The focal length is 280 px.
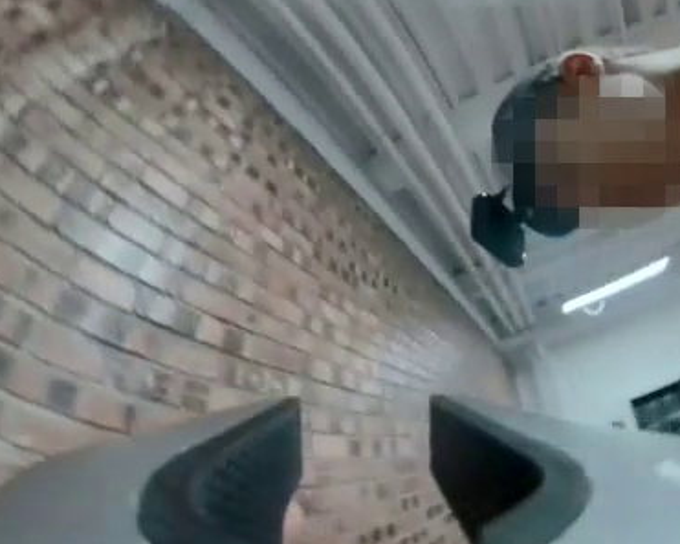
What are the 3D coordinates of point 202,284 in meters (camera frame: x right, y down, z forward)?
(-0.276, 0.026, 0.521)

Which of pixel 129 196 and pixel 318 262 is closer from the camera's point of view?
pixel 129 196

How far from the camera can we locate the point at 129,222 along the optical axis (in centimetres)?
43.5

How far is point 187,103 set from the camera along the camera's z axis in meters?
0.629

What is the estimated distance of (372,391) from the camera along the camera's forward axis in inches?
32.08

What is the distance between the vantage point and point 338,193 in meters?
1.140

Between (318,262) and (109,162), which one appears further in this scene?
(318,262)

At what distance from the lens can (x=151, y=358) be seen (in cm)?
39.4

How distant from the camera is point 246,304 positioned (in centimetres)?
59.1

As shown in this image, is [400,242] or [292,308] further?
[400,242]

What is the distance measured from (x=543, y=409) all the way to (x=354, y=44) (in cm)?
413.9

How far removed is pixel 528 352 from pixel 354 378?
353.3 cm

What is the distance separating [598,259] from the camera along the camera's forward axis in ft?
7.918

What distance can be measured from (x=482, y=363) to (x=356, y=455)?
72.12 inches

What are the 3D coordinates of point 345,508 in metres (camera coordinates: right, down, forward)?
(0.009, 0.566, 0.541)

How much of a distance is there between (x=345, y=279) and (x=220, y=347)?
52.0 centimetres

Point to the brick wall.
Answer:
(30, 167)

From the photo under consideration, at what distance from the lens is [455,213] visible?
1562mm
